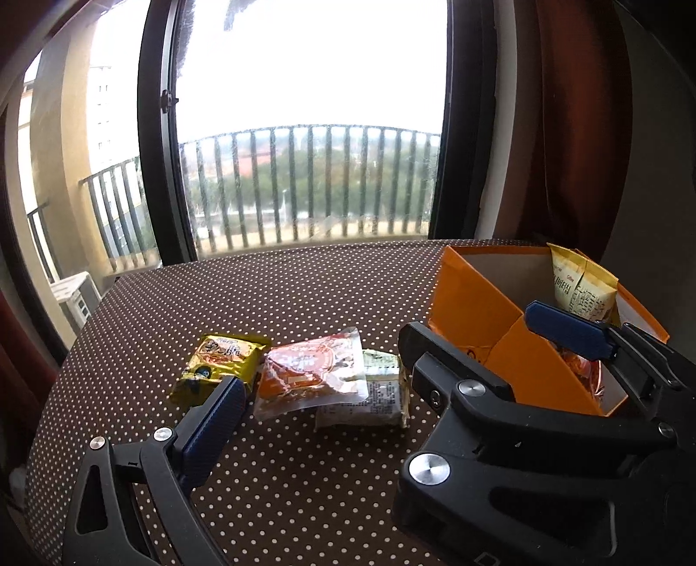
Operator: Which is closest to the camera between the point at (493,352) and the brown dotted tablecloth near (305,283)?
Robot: The point at (493,352).
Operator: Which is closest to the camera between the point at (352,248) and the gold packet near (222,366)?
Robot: The gold packet near (222,366).
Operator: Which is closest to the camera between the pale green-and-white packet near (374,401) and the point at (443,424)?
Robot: The point at (443,424).
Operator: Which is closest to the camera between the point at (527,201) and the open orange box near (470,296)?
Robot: The open orange box near (470,296).
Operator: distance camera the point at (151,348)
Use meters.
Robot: 0.293 meters.
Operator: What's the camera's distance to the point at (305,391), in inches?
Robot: 8.3 inches.
